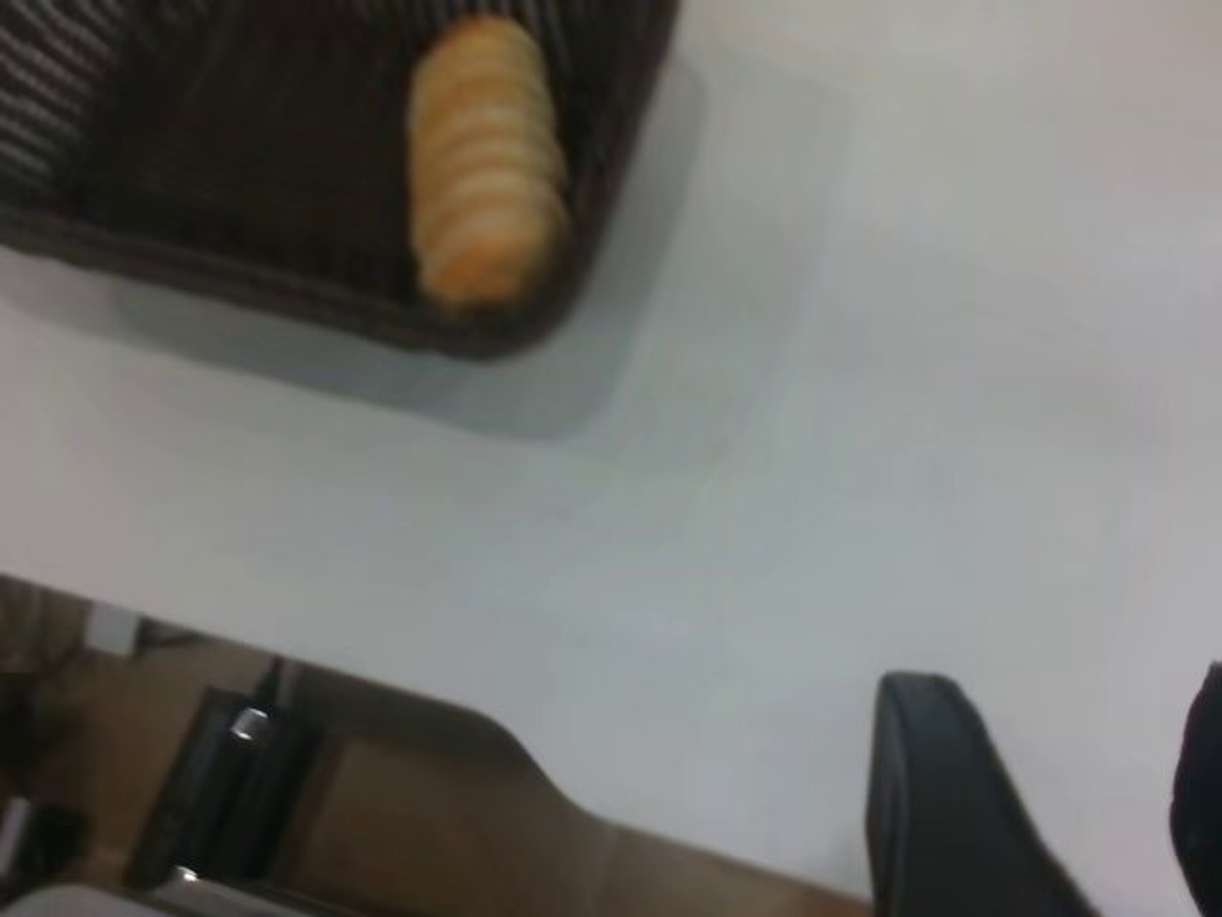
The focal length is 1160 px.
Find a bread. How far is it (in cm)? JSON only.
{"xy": [487, 157], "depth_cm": 44.0}
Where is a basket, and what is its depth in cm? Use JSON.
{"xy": [231, 191], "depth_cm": 53.4}
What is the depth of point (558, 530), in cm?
47.4
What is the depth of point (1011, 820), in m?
0.095
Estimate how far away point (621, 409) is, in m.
0.487
